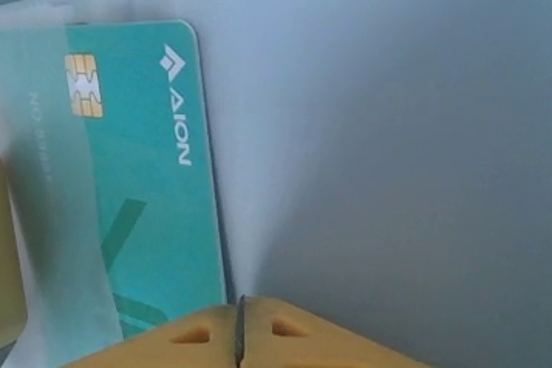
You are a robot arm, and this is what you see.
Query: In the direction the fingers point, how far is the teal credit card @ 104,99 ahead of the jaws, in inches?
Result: 1.1
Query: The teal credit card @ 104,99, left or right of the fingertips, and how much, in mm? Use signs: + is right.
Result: -25
